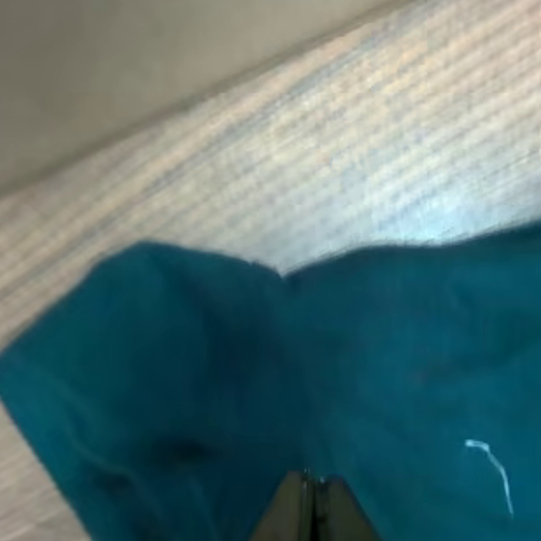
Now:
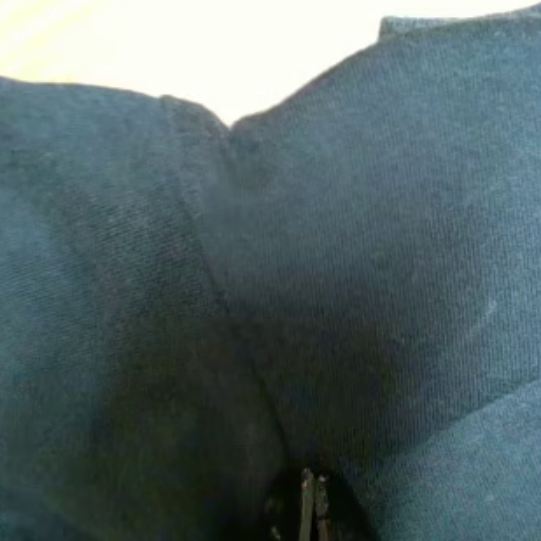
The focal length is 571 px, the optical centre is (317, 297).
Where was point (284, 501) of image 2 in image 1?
on the gripper
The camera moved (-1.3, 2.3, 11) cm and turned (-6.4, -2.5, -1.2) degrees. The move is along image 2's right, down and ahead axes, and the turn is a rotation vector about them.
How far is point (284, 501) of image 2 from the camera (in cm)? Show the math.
In image 1: it moves with the camera, so can't triangulate
Depth by eye ≈ 7.9 cm
